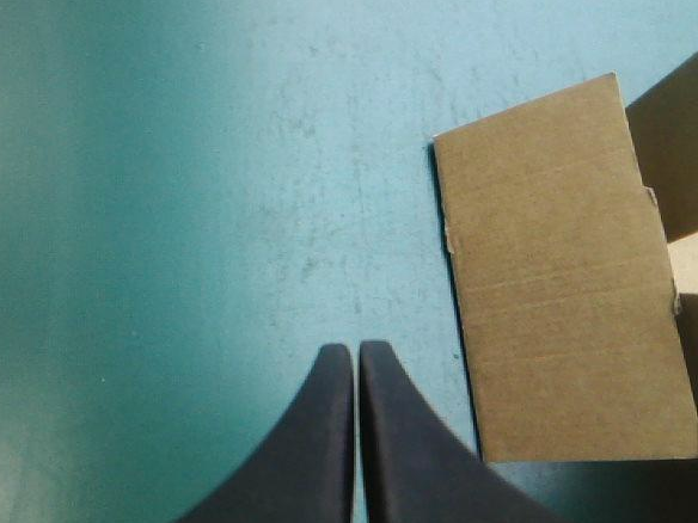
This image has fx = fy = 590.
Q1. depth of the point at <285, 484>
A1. approximately 0.072 metres

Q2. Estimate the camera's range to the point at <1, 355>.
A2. approximately 0.279 metres

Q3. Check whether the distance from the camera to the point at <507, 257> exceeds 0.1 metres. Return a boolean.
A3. true

